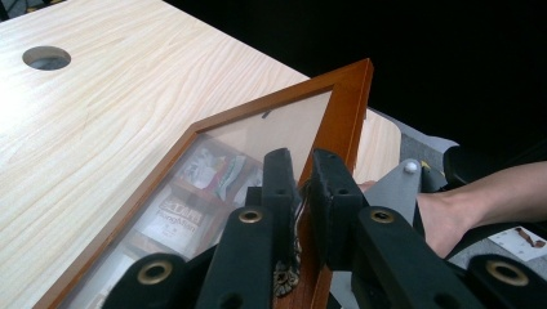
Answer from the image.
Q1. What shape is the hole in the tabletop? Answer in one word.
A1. Round

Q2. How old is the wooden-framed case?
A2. I can't tell its age from the photo.

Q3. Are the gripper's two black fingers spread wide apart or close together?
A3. The two fingers are close together.

Q4. In terms of depth, which comes first from the camera: the lid at (345, 110) or the surface at (44, 41)?
A4. In the depth comparison of the lid at (345, 110) and the surface at (44, 41), the closer one is the lid at (345, 110).

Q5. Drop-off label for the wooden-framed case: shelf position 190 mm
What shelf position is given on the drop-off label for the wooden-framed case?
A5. 190 mm

